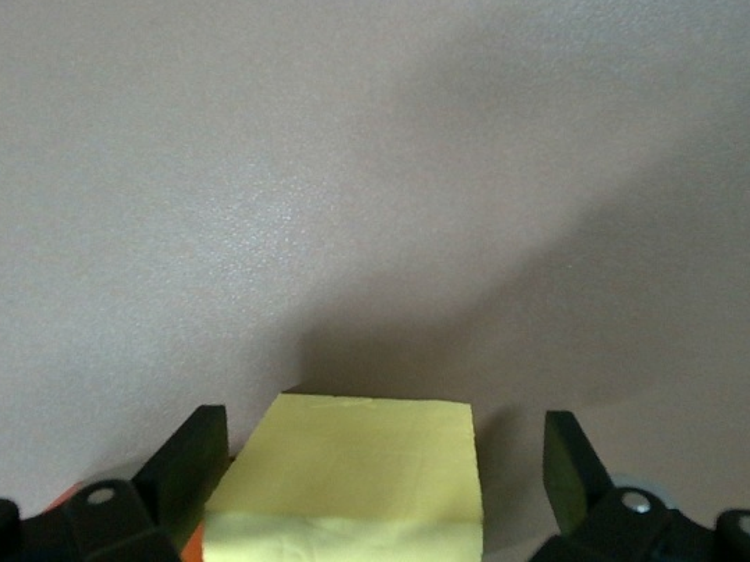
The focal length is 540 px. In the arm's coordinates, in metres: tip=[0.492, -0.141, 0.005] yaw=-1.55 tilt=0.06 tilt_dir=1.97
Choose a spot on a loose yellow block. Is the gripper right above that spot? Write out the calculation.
Loose yellow block: at (348, 479)
Spot straight below the gripper: (386, 437)
Gap right in the picture: about -0.005 m
Gap up in the picture: about 0.005 m (measured in the arm's xy plane; from this camera angle, the point appears below the landing spot)
Picture right, in the arm's axes = (cos(yaw), sin(yaw)) = (cos(-1.55), sin(-1.55)) = (0.021, -1.000)
Picture up, in the arm's axes = (-sin(yaw), cos(yaw)) = (1.000, 0.021)
Move = gap right * picture right + gap up * picture up = -0.005 * (0.021, -1.000) + 0.005 * (1.000, 0.021) = (0.005, 0.005) m
Target = tip + move = (0.492, -0.141) + (0.005, 0.005) = (0.497, -0.136) m
Length of the move = sqrt(0.005^2 + 0.005^2) = 0.007 m
Lined up (within 0.02 m)? 0.007 < 0.02, so yes
